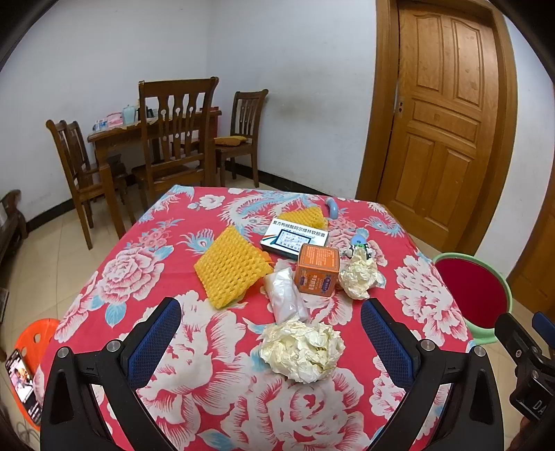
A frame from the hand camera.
<question>Tell me the distance from the viewpoint to point (348, 280).
1) 0.486 metres
2) 0.230 metres</question>
<answer>2)</answer>
<question>Tell me the distance from the viewpoint to point (434, 336).
1) 0.193 metres
2) 0.419 metres</question>
<answer>1)</answer>
<question>Tell me the distance from the viewpoint to point (97, 231).
1) 0.822 metres
2) 1.306 metres</question>
<answer>2)</answer>
<question>Tell me the distance from the viewpoint to point (401, 300).
1) 0.401 metres
2) 0.249 metres
3) 0.648 metres</question>
<answer>2)</answer>
<question>Tell me the distance from the viewpoint to point (94, 263).
1) 1.995 metres
2) 1.024 metres
3) 0.270 metres
4) 0.526 metres</question>
<answer>2)</answer>
<question>Tell me the distance from the viewpoint to point (353, 99).
1) 1.993 metres
2) 1.155 metres</question>
<answer>2)</answer>
